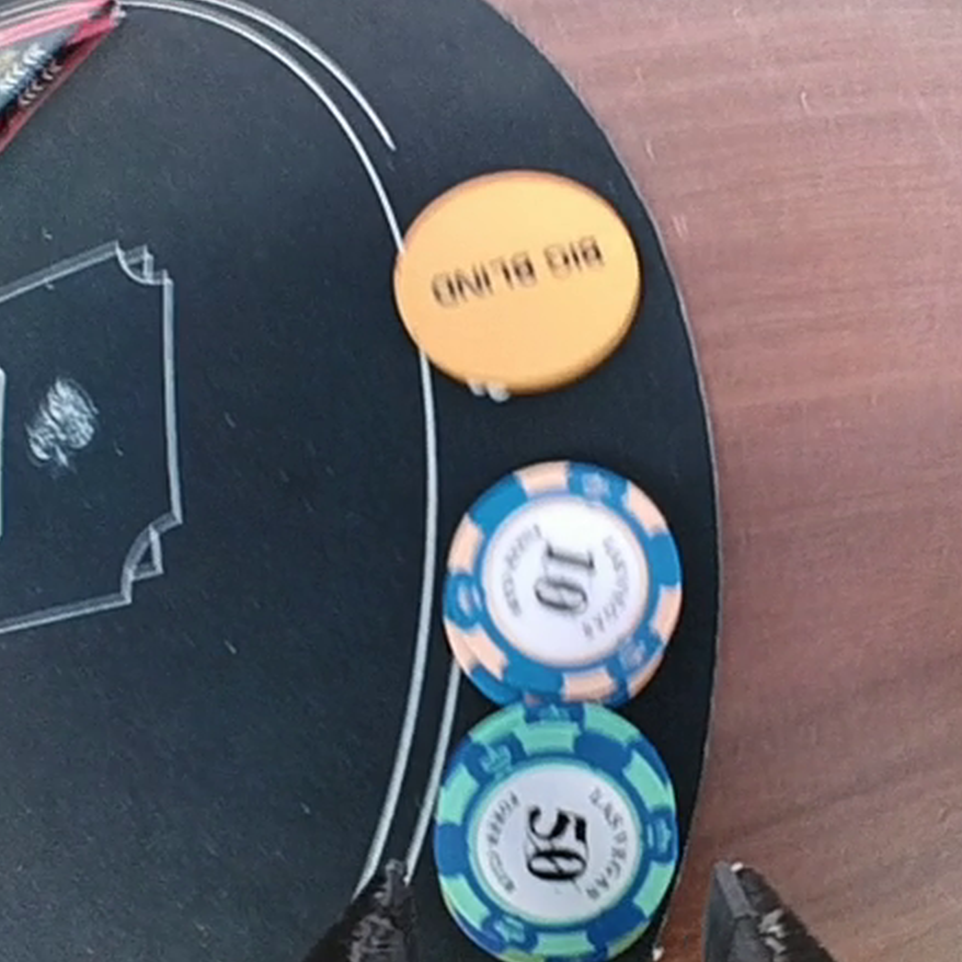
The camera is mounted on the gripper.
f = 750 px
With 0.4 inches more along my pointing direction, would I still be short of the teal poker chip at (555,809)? yes
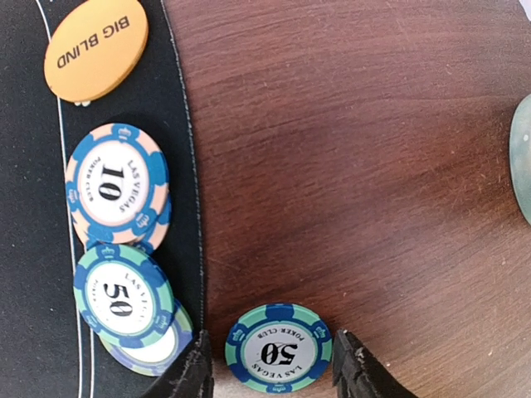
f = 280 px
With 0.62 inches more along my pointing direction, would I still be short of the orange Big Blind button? yes
